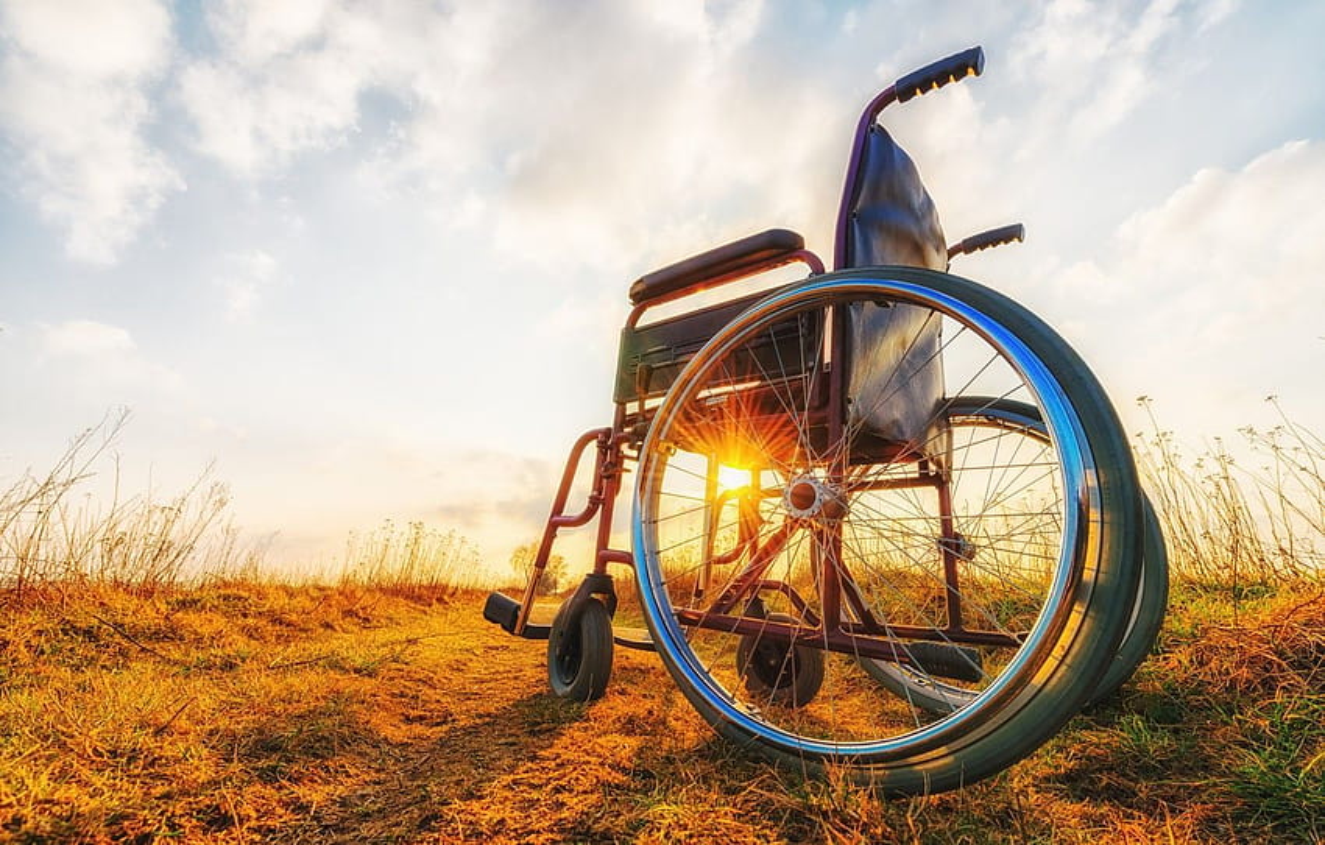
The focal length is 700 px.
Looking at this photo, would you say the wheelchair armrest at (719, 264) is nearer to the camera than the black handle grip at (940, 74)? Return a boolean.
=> False
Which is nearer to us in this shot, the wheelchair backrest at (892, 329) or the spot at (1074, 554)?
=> The spot at (1074, 554).
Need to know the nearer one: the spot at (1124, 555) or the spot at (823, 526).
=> The spot at (1124, 555).
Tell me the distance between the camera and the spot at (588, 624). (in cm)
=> Roughly 104.6 cm.
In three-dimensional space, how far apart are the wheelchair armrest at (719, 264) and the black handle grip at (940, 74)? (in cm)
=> Roughly 36.1 cm.
